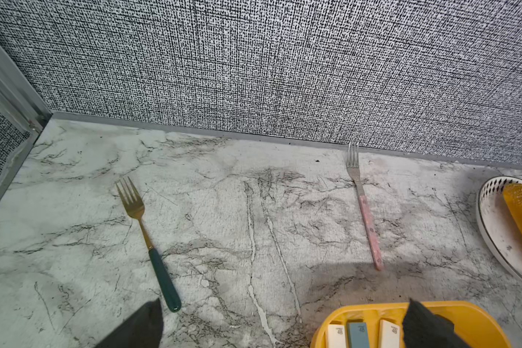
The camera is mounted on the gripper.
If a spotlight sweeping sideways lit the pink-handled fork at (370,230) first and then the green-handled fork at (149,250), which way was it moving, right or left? left
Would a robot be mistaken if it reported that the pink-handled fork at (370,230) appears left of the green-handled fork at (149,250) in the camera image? yes
